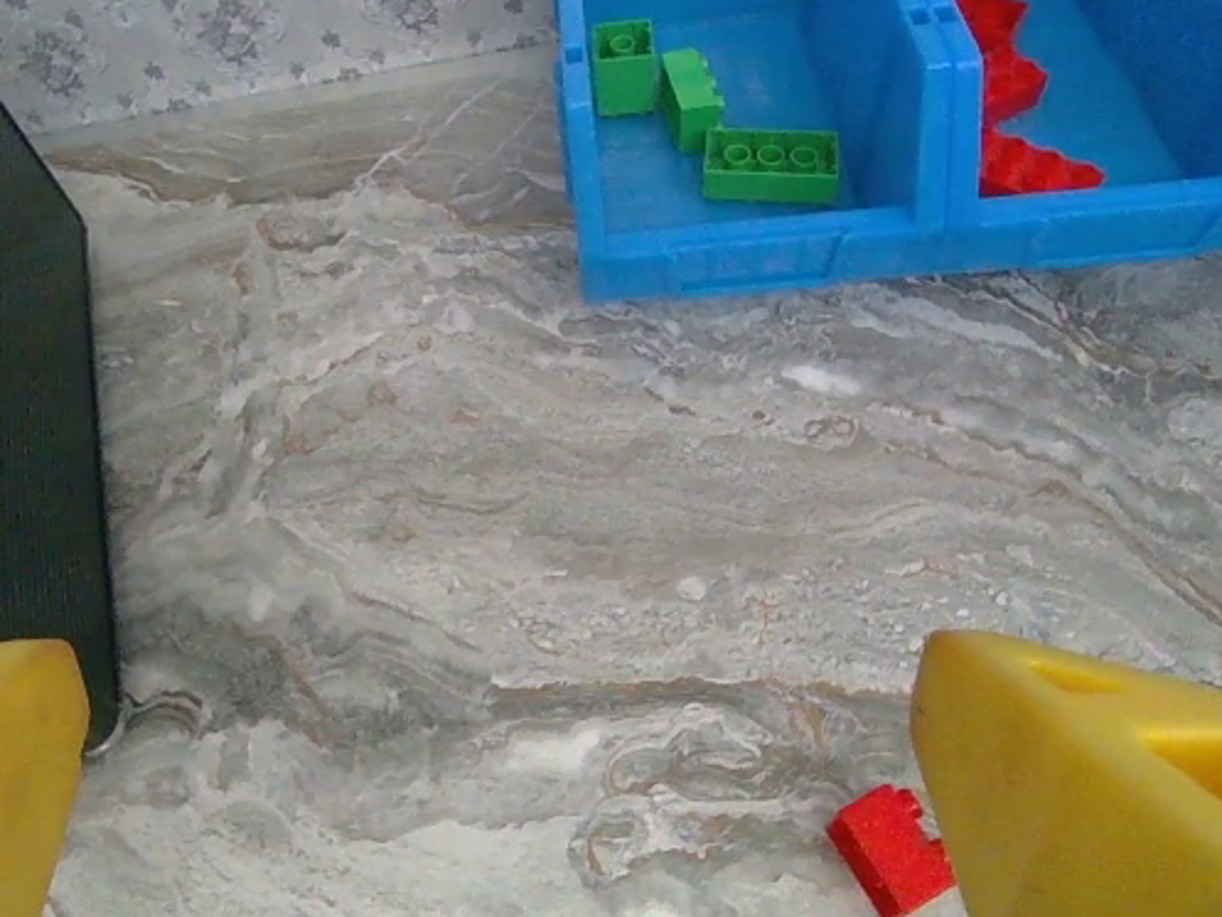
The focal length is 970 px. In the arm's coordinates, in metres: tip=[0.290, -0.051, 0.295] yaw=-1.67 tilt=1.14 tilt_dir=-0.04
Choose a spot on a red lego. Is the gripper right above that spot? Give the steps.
Red lego: pixel (901, 869)
Spot straight below the gripper: below the image
Gap right in the image ≈ 0.091 m
Gap up in the image ≈ 0.026 m
Image right, in the arm's axes = (cos(yaw), sin(yaw)) = (cos(-1.67), sin(-1.67)) = (-0.099, -0.995)
Image up, in the arm's axes = (-sin(yaw), cos(yaw)) = (0.995, -0.099)
Move = gap right × image right + gap up × image up = 0.091 × (-0.099, -0.995) + 0.026 × (0.995, -0.099) = (0.017, -0.093) m
New position = tip + move = (0.290, -0.051) + (0.017, -0.093) = (0.307, -0.144) m
Length of the move = √(0.017² + (-0.093)²) = 0.095 m
Lined up (within 0.02 m)? 0.095 ≥ 0.02, so no
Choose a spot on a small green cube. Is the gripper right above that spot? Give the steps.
Small green cube: pixel (694, 106)
Spot straight below the gripper: below the image
Gap right in the image ≈ 0.074 m
Gap up in the image ≈ 0.369 m
Image right, in the arm's axes = (cos(yaw), sin(yaw)) = (cos(-1.67), sin(-1.67)) = (-0.099, -0.995)
Image up, in the arm's axes = (-sin(yaw), cos(yaw)) = (0.995, -0.099)
Move = gap right × image right + gap up × image up = 0.074 × (-0.099, -0.995) + 0.369 × (0.995, -0.099) = (0.360, -0.110) m
New position = tip + move = (0.290, -0.051) + (0.360, -0.110) = (0.650, -0.161) m
Length of the move = √(0.360² + (-0.110)²) = 0.376 m
Lined up (within 0.02 m)? 0.376 ≥ 0.02, so no
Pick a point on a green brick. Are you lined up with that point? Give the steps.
Green brick: pixel (748, 165)
Spot straight below the gripper: below the image
Gap right in the image ≈ 0.097 m
Gap up in the image ≈ 0.338 m
Image right, in the arm's axes = (cos(yaw), sin(yaw)) = (cos(-1.67), sin(-1.67)) = (-0.099, -0.995)
Image up, in the arm's axes = (-sin(yaw), cos(yaw)) = (0.995, -0.099)
Move = gap right × image right + gap up × image up = 0.097 × (-0.099, -0.995) + 0.338 × (0.995, -0.099) = (0.327, -0.130) m
New position = tip + move = (0.290, -0.051) + (0.327, -0.130) = (0.617, -0.181) m
Length of the move = √(0.327² + (-0.130)²) = 0.352 m
Lined up (within 0.02 m)? 0.352 ≥ 0.02, so no
